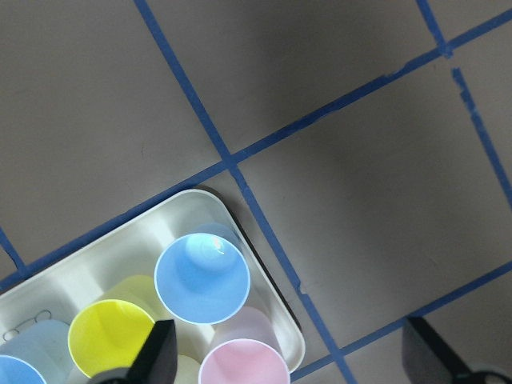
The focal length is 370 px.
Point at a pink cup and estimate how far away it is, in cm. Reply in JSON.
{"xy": [241, 360], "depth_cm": 35.6}
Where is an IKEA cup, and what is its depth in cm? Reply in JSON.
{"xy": [202, 271], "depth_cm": 37.6}
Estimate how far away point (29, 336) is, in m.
0.33
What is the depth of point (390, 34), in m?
0.36
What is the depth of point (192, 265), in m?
0.37
